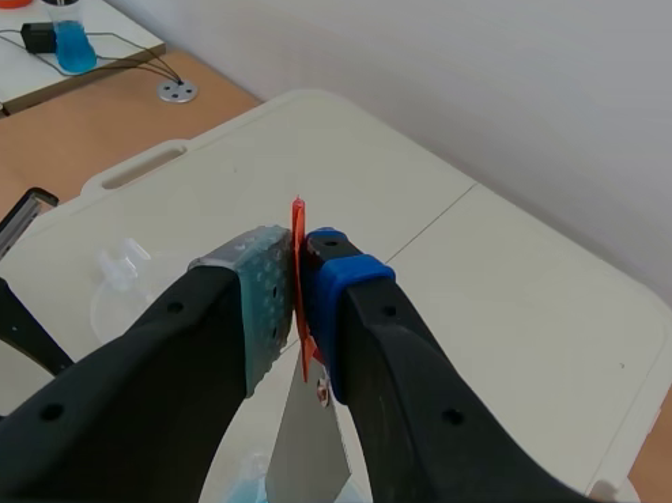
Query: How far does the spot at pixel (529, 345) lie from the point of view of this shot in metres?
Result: 0.490
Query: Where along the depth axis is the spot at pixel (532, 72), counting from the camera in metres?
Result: 0.631
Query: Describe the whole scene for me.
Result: Black gripper fingers with blue-toned tips are pinching a thin orange-red piece above a cream-colored board. A clear plastic item sits on the board to the left, and there's a container of blue liquid and some dark cables in the top left corner. The board rests on a brown surface next to a plain pale wall.
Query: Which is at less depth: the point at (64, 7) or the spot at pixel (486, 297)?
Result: spot at pixel (486, 297)
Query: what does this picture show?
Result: A close-up of a black two-finger gripper holding a thin orange-red object over a cream-colored board.
